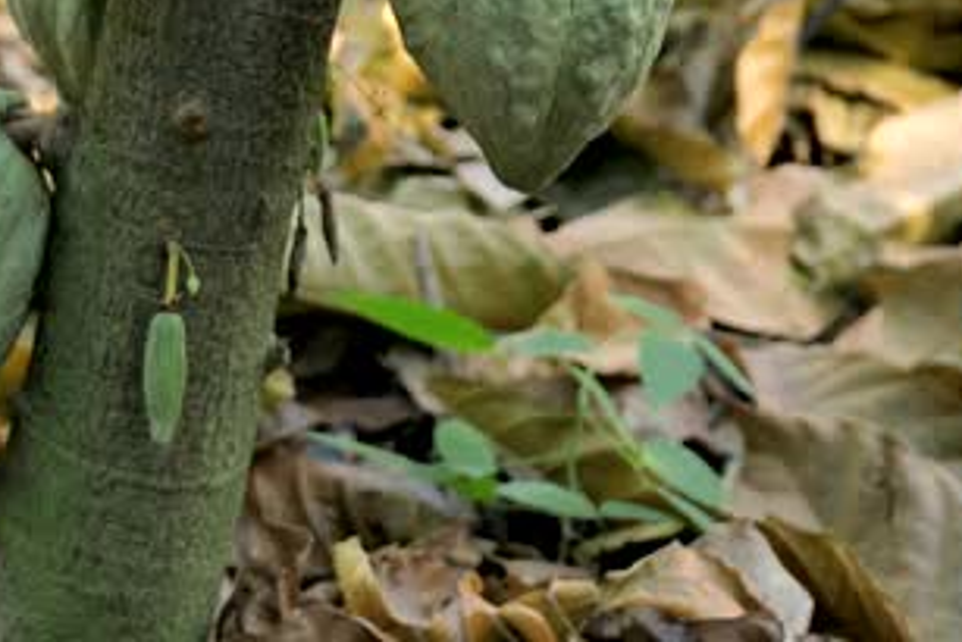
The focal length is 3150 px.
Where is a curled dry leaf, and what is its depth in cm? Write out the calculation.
Pixel: (703, 264)
Opposite edges: (578, 220), (831, 308)
Apparent size = √((831 − 578)² + (308 − 220)²) = 268 px
Actual size ≈ 11.4 cm
Depth = focal length × actual size ÷ apparent size = 3150 × 11.4 ÷ 268 = 134.0 cm
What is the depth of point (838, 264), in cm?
133.9
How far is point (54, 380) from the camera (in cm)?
96.0
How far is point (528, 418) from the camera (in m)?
1.18
